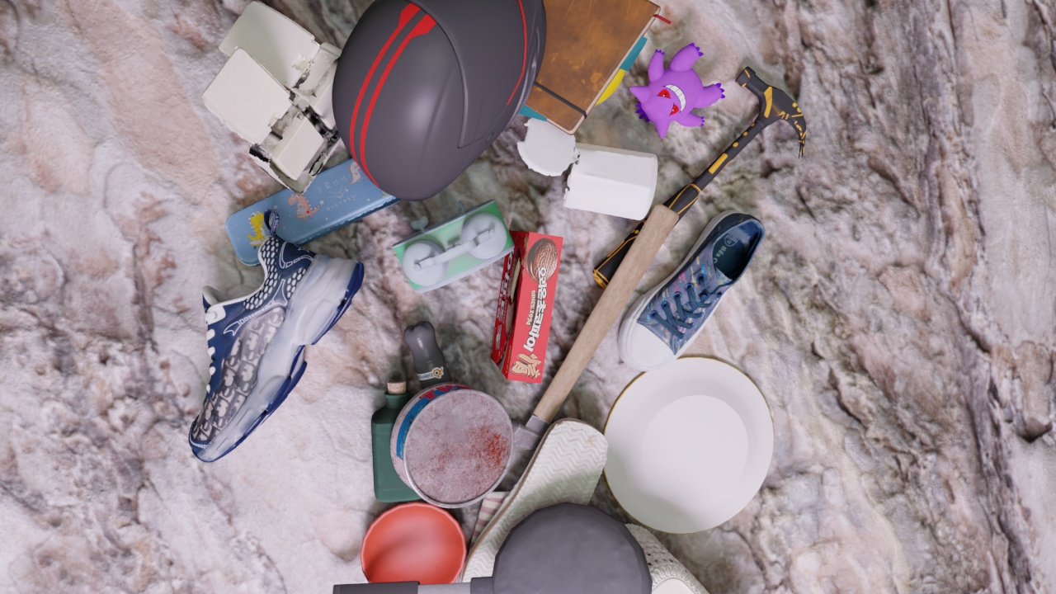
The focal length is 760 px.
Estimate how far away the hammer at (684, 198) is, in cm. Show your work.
Opposite edges: (761, 79), (603, 288)
Physical span parallel to the image plane ≈ 31.3 cm
Span in pixels = √((761 - 603)² + (288 - 79)²) = 262 px
Depth = focal length · physical span / span in pixels = 760 · 31.3 / 262 = 90.8 cm
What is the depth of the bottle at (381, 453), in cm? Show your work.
Opposite edges: (389, 380), (401, 503)
Physical span parallel to the image plane ≈ 14.0 cm
Span in pixels = √((401 - 389)² + (503 - 380)²) = 124 px
Depth = focal length · physical span / span in pixels = 760 · 14.0 / 124 = 85.8 cm
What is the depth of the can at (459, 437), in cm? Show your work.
Opposite edges: (451, 382), (451, 508)
Physical span parallel to the image plane ≈ 13.8 cm
Span in pixels = 508 - 382 = 126 px
Depth = focal length · physical span / span in pixels = 760 · 13.8 / 126 = 83.2 cm
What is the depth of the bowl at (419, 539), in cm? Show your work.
Opposite edges: (360, 550), (466, 550)
Physical span parallel to the image plane ≈ 12.5 cm
Span in pixels = 466 - 360 = 106 px
Depth = focal length · physical span / span in pixels = 760 · 12.5 / 106 = 89.6 cm
